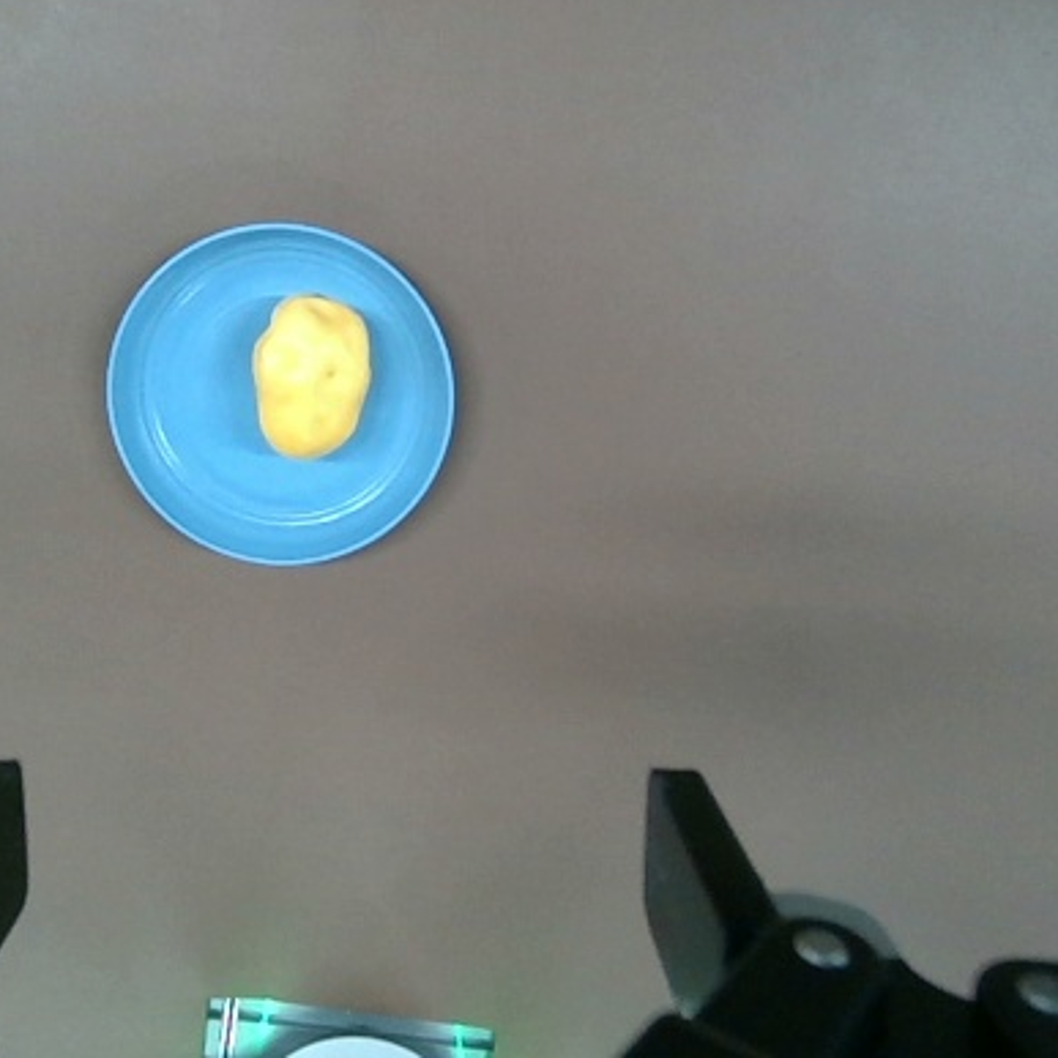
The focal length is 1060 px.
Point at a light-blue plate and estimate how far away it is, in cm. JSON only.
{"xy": [252, 504], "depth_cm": 63.7}
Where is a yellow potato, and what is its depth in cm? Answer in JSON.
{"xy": [313, 354], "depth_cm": 56.9}
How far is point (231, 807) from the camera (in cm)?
68.5
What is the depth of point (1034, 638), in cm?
66.0
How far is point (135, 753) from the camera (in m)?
0.677
